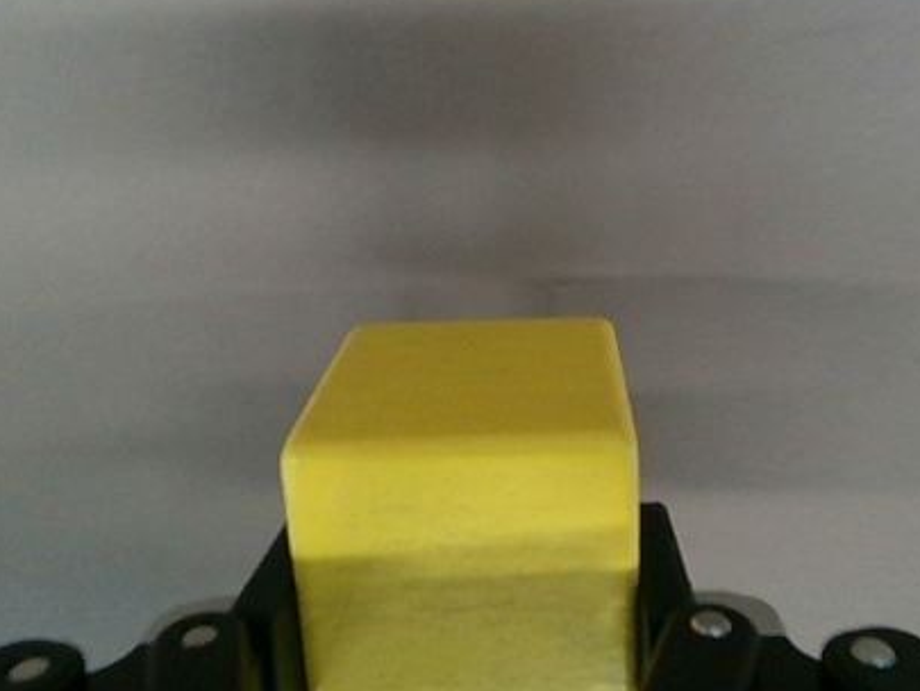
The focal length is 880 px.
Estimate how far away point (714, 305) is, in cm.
18.8
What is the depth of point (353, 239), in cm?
19.1
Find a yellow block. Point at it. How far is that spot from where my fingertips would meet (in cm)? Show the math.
Where the fingertips would meet: at (479, 546), depth ~ 16.4 cm
Yellow block: at (457, 462), depth ~ 12.3 cm
Ahead = object depth - fingertip depth = 12.3 - 16.4 = -4.1 cm
Right of the fingertips ~ 0.0 cm
Down from the fingertips ~ -2.7 cm
Straight-line distance = sqrt(ahead**2 + right**2 + down**2) = sqrt((-4.1)**2 + 0.0**2 + (-2.7)**2) = 4.9 cm
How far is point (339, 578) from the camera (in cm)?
12.6
